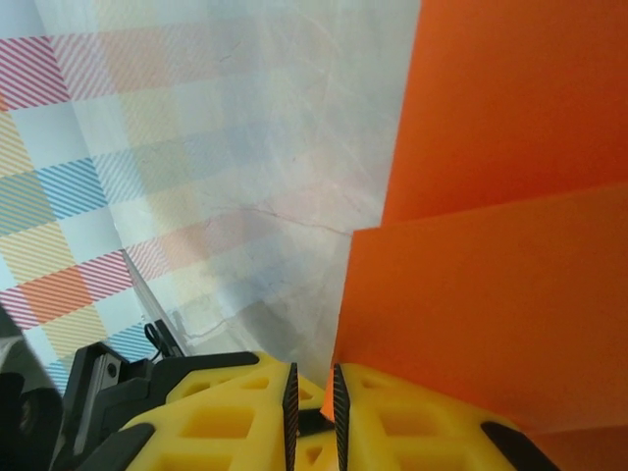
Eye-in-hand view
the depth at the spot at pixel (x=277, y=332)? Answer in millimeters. 175
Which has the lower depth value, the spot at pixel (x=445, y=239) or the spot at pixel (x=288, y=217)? spot at pixel (x=445, y=239)
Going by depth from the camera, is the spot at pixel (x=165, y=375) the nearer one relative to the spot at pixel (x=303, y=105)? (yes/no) No
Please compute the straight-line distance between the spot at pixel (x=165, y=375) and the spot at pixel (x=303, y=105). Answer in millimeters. 108
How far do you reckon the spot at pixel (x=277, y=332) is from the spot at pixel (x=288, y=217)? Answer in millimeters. 69
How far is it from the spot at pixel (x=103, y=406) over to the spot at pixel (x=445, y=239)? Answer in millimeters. 132
